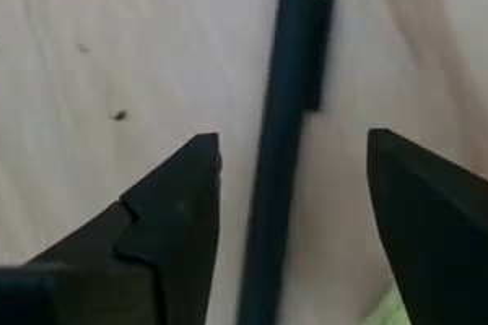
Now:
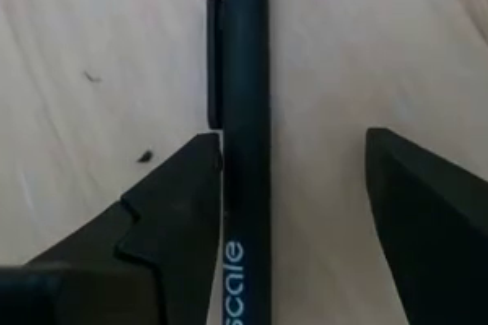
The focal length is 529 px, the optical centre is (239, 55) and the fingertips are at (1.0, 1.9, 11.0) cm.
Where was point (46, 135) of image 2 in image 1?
[46, 94]
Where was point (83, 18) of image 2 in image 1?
out of view
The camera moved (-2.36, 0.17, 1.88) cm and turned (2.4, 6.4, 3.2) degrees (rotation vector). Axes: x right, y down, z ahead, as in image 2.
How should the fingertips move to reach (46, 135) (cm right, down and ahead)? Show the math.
In image 1: (46, 94)
Lens distortion: small
Corrected for the turn = (46, 94) rotated by (-2.4, -6.4, -3.2) degrees = (-22, 132)
Shift in x = -22 - 46 = -68 px
Pixels from centre = -22 - 239 = -261 px
Depth = (focal length * move right - pixels from centre * move ahead) / shift = (529 * (-2.36) - (-261) * 1.88) / (-68) = (-1248.44 - (-490.68)) / (-68) = -757.76 / (-68) = 11.1 cm
Right of the camera = (x - centre x) * depth / focal length = (46 - 239) * 11.1 / 529 = -4.0 cm
Down from the camera = (y - centre y) * depth / focal length = (135 - 55) * 11.1 / 529 = 1.7 cm
From the fingertips = (right, down, depth) - fingertips = (-4.0, 1.7, 11.1) - (1.0, 1.9, 11.0) = (-5.0, -0.2, 0.1) cm
If I closed now, would that point be between the fingertips? no
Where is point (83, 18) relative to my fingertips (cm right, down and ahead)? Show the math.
In image 1: out of view, so can't triangulate
Depth by eye ~ 11.2 cm
Right of the camera = (x - centre x) * depth / focal length = (83 - 239) * 11.2 / 529 = -3.3 cm
Down from the camera = (y - centre y) * depth / focal length = (18 - 55) * 11.2 / 529 = -0.8 cm
From the fingertips = (right, down, depth) - fingertips = (-3.3, -0.8, 11.2) - (1.0, 1.9, 11.0) = (-4.3, -2.7, 0.2) cm
If I closed now, would that point be between the fingertips? no
